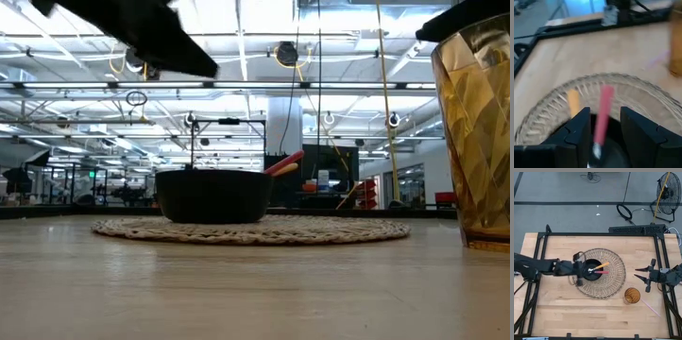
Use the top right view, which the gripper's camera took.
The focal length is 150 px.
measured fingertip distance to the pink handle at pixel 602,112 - 0.139m.
